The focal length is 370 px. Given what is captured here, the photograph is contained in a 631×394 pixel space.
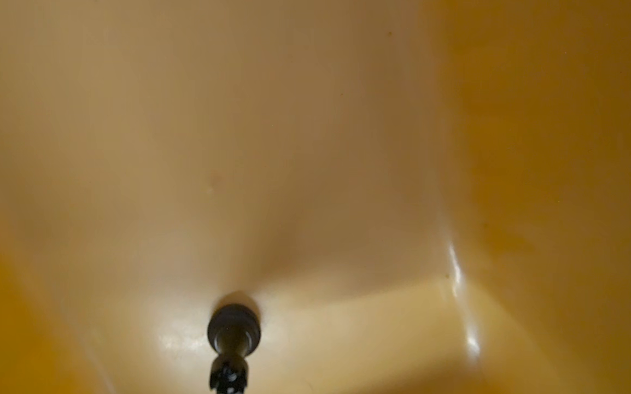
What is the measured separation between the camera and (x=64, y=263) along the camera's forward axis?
10.5 cm

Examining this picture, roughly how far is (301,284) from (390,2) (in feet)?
0.263

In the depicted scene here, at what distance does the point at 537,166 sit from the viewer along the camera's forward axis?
0.095 meters

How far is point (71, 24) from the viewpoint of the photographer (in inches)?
3.71

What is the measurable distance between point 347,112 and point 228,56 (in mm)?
37

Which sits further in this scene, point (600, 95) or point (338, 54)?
point (338, 54)

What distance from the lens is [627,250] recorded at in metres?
0.080

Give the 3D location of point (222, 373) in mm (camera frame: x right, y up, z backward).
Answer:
(-26, -45, -94)

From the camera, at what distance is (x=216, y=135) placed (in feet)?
0.349

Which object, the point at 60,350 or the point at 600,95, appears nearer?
the point at 600,95

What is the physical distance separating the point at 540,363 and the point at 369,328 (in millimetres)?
47

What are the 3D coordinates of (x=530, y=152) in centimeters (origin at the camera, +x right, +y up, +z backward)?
(4.8, 0.9, -9.6)

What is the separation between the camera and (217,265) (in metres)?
0.114

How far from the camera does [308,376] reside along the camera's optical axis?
128 millimetres

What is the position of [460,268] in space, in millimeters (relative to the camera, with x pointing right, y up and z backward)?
(45, -22, -127)

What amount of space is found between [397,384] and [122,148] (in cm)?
12.1

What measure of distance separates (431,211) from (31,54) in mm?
124

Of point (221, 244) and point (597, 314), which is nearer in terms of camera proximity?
point (597, 314)

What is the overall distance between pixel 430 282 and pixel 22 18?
14.1cm

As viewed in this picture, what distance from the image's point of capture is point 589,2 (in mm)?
73

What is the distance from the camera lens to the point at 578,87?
8.0 cm
